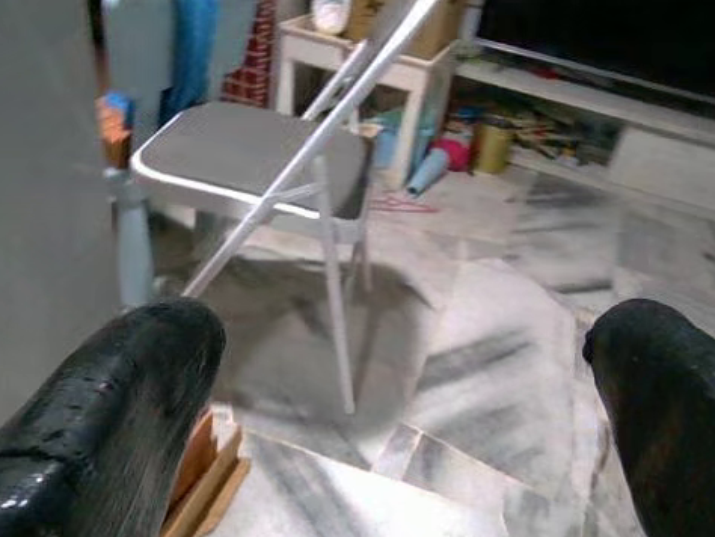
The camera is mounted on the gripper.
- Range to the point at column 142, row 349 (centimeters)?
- around 7.2 centimeters
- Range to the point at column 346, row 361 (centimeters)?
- around 105.6 centimeters
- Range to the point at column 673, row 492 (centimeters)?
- around 7.8 centimeters
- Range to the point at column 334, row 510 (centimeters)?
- around 95.3 centimeters
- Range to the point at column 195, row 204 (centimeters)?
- around 93.9 centimeters
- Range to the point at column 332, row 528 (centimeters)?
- around 92.8 centimeters
